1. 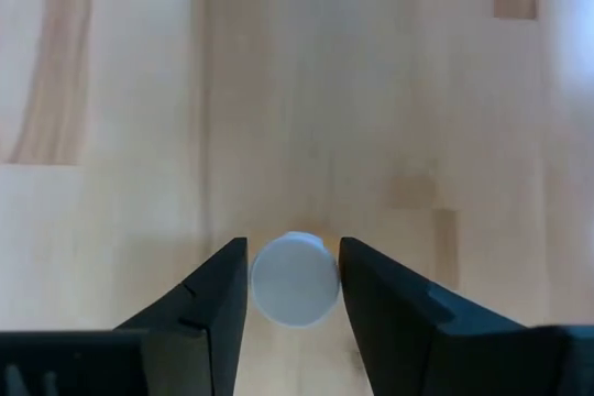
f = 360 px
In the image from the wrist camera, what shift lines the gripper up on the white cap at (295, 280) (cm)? Correction is 0.3 centimetres to the left and 0.1 centimetres down.
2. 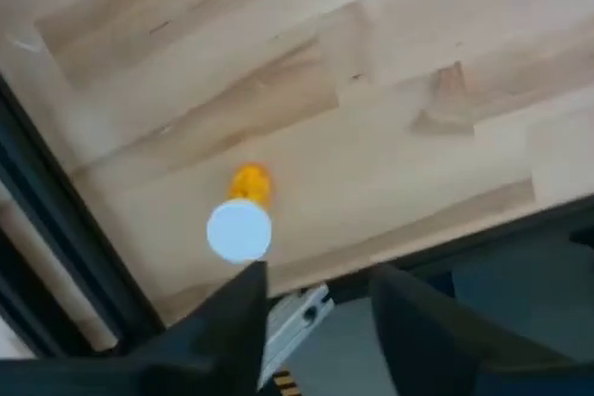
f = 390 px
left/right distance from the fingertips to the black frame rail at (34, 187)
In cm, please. Probably 14.0 centimetres to the left.
